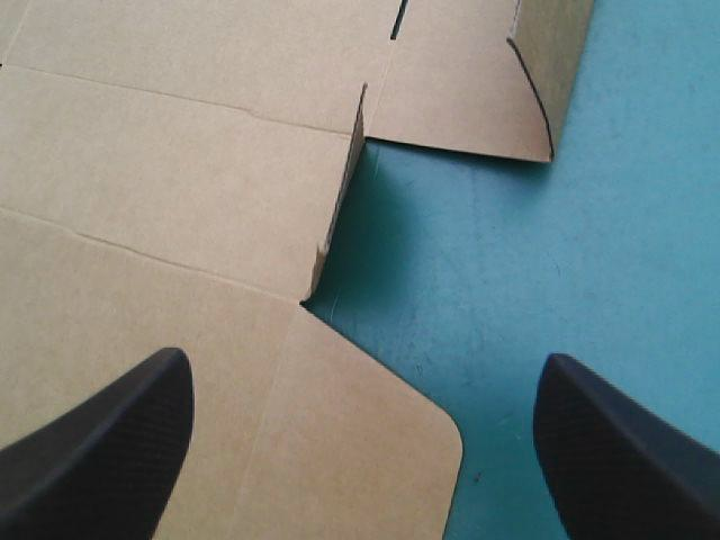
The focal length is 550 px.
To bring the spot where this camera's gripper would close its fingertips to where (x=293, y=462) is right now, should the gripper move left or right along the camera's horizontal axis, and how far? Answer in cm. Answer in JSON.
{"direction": "left", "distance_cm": 3.4}

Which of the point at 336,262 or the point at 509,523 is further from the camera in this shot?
the point at 336,262

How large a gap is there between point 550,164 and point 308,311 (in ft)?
0.485

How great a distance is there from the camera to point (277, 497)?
0.277m

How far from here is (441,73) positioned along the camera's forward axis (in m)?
0.315

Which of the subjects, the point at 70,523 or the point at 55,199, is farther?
the point at 55,199

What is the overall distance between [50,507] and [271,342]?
22.9 cm

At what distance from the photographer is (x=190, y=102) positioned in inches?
13.82

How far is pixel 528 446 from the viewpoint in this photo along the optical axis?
0.258 m

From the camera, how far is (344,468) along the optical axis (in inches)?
10.74

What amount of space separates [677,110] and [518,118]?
0.076 meters

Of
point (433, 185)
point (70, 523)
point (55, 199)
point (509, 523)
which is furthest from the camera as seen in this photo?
point (55, 199)

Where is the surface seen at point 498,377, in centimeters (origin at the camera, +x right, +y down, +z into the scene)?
(6.7, 6.4, 26.8)

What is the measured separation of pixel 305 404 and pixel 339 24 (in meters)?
0.223

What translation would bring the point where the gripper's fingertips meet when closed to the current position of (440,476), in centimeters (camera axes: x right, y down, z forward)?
(3.7, 7.7, 14.0)

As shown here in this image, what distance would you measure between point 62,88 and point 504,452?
0.355 meters

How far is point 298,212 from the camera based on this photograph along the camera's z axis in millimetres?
314

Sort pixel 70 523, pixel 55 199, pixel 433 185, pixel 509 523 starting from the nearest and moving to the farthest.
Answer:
1. pixel 70 523
2. pixel 509 523
3. pixel 433 185
4. pixel 55 199

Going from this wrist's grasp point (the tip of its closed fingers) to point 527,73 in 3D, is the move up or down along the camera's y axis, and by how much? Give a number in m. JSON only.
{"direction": "up", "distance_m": 0.098}

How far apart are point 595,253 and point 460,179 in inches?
3.01

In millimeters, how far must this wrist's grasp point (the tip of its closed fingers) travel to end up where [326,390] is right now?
168

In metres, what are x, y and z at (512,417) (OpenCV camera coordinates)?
(0.072, 0.082, 0.262)

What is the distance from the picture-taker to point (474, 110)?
0.997ft

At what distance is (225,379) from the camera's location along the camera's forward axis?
0.298 m

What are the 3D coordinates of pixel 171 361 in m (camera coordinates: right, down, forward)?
(-0.037, 0.023, 0.109)

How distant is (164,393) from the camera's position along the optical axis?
4.16 inches

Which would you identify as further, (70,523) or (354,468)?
(354,468)
